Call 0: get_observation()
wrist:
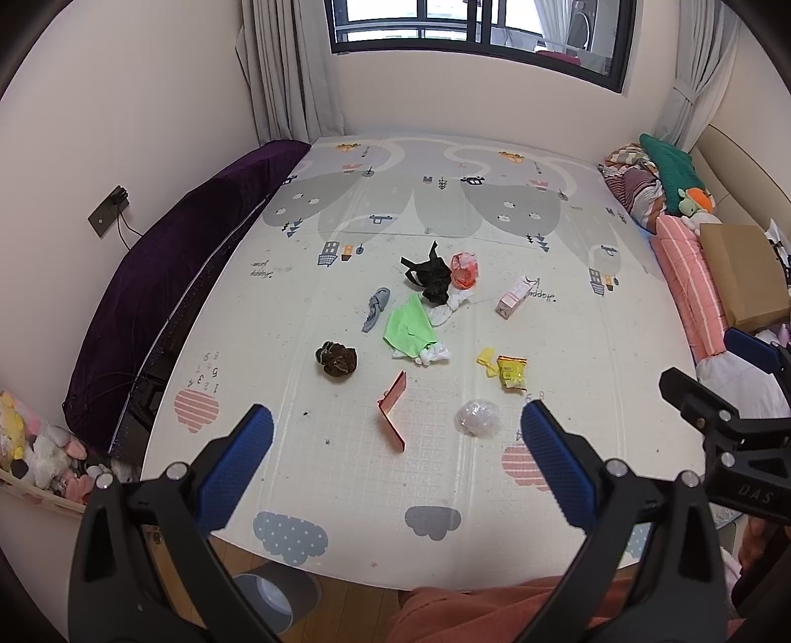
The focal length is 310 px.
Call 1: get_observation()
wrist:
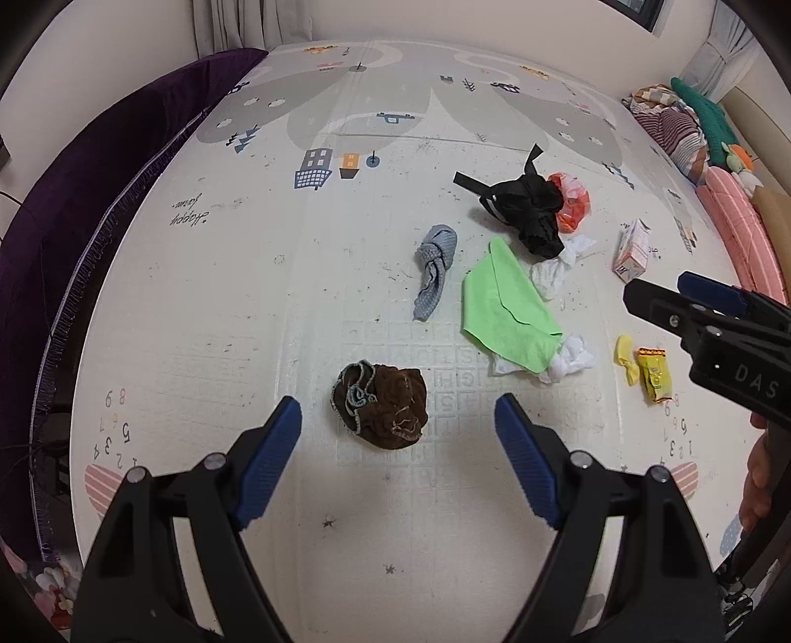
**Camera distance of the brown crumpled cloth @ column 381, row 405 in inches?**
8.9 inches.

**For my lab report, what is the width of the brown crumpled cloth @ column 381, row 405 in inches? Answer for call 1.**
3.2 inches.

